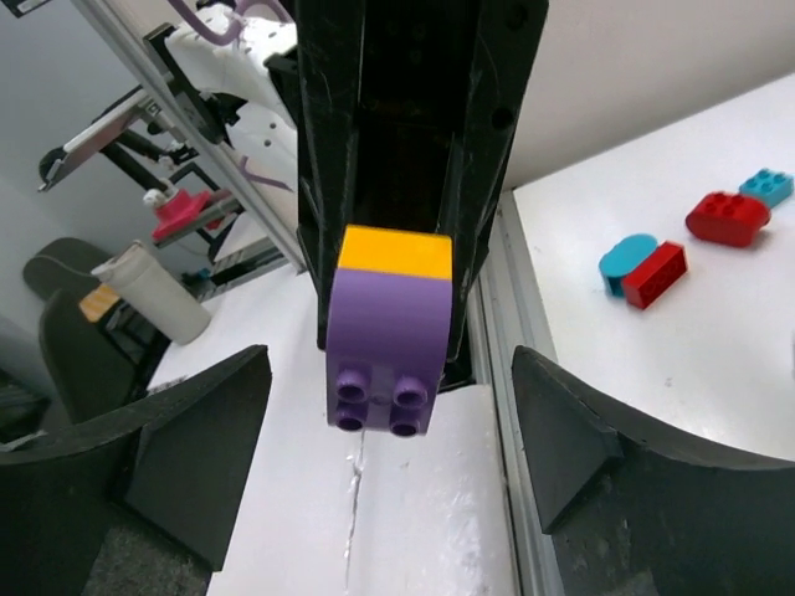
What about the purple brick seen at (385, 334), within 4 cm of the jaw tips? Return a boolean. True
